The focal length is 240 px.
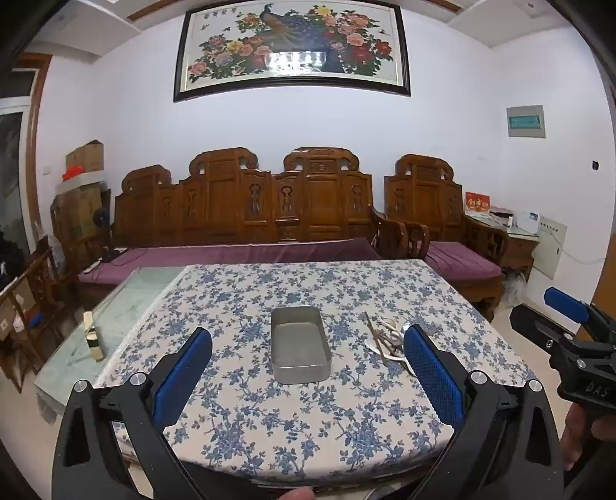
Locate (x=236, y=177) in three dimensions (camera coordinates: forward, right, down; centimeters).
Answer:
(153.4, -49.8, -59.3)

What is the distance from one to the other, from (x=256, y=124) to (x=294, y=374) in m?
1.60

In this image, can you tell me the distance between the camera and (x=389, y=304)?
0.70 metres

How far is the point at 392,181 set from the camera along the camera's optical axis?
1.58m

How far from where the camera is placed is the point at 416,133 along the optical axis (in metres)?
1.47

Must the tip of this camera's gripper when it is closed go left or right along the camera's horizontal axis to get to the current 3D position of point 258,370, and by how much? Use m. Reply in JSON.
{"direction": "left", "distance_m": 0.106}

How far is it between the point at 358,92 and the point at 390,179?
0.71 m

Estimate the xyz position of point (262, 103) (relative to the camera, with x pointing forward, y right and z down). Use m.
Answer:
(1.384, -0.318, -1.123)

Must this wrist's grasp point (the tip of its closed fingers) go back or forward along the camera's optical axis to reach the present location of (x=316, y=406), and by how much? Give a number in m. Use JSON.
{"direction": "forward", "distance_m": 0.253}

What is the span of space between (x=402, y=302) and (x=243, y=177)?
1.33 metres

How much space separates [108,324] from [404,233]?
1.27 metres

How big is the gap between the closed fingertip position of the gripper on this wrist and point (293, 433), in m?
0.33

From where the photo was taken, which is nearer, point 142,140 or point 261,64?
point 261,64

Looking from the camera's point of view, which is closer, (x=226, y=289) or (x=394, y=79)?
(x=226, y=289)

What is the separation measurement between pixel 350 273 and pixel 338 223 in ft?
2.51

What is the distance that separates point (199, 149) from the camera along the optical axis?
4.855 ft

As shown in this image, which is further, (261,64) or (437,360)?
(261,64)

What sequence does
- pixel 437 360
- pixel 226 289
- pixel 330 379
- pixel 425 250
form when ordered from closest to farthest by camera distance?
pixel 437 360 < pixel 330 379 < pixel 226 289 < pixel 425 250

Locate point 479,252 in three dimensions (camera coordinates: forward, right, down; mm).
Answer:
(1396, 1251, -64)

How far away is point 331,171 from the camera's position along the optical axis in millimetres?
1556

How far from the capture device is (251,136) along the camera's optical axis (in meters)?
1.48

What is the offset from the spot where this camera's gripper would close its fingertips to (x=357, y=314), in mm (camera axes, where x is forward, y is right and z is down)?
(532, 145, 118)

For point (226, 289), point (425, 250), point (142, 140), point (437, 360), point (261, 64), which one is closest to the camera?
point (437, 360)

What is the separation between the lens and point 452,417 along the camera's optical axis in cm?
5.8

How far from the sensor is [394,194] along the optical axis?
5.236ft

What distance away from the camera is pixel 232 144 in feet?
4.88

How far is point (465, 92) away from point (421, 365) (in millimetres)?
2343
